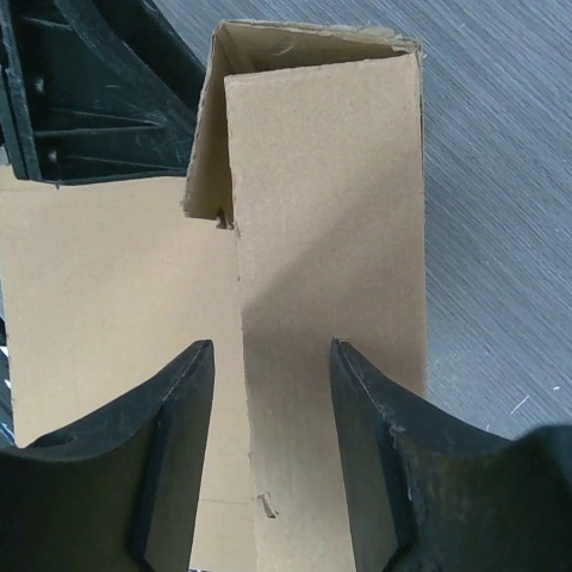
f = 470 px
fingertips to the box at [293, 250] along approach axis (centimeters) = 2.2
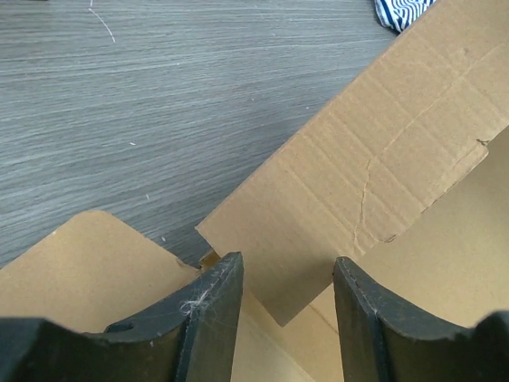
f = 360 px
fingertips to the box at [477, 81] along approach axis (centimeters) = 5.2
